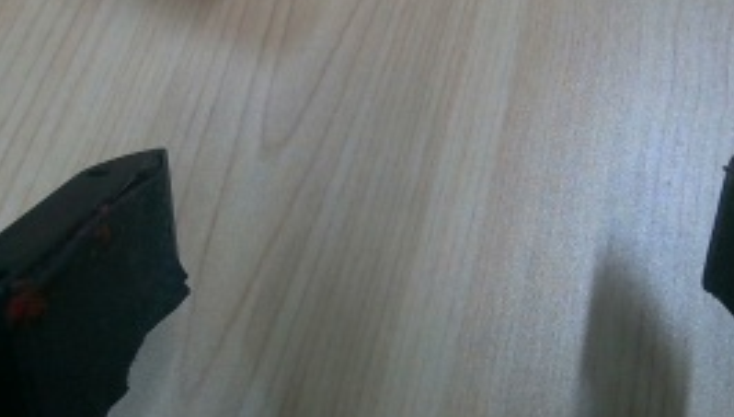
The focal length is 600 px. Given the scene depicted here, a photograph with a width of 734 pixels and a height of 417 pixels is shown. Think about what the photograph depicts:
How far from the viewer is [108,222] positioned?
0.253 feet

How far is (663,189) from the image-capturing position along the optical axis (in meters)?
0.12

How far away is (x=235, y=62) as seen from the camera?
5.30 inches

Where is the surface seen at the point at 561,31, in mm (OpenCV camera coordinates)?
(44, -40, 130)

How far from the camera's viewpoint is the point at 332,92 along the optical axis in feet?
0.43

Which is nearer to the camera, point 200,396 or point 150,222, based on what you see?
point 150,222

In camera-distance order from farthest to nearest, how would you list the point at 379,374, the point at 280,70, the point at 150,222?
1. the point at 280,70
2. the point at 379,374
3. the point at 150,222

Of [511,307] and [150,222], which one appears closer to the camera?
[150,222]

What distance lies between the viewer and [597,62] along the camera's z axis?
0.13m

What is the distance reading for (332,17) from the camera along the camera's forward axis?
0.14m

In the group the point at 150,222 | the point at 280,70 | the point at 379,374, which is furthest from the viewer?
the point at 280,70

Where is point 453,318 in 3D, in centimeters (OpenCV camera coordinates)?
(1.6, 2.1, 11.4)

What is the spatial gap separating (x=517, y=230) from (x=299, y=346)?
0.05 metres

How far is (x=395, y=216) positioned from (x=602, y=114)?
0.162 feet

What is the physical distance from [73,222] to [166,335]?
0.05 m

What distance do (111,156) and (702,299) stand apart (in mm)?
123

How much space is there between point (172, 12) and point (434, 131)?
0.228ft

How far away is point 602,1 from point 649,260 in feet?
0.20

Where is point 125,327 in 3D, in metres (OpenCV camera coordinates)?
(-0.032, 0.016, 0.083)

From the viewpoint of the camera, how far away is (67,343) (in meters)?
0.07

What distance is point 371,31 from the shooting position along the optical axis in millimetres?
134

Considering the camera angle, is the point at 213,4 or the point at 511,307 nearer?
the point at 511,307

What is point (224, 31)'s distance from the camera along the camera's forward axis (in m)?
0.14
